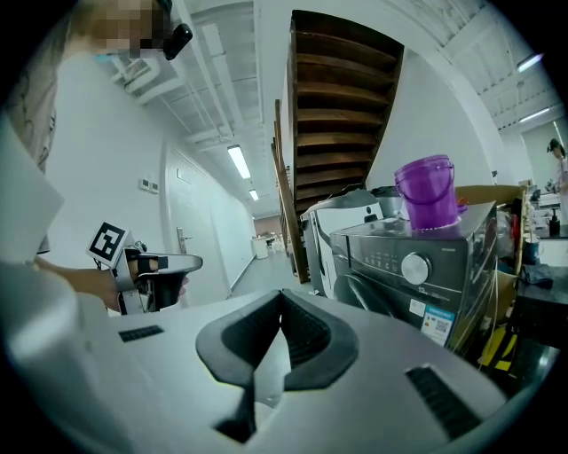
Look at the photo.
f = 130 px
In this image, the depth of the spot at (259,225) is roughly 4.37 m.
distance from the spot at (306,147) to the spot at (383,258) is roughly 1.45 m
The spot at (355,210) is at a depth of 0.85 m.
The depth of the spot at (325,172) is 1.79 m.
Of the spot at (306,147) and the spot at (383,258), the camera is farther from the spot at (306,147).
The z-distance from the camera to the spot at (372,140) is 1.39 m.
Measured from the camera, the spot at (382,152) is 1.38 m away.
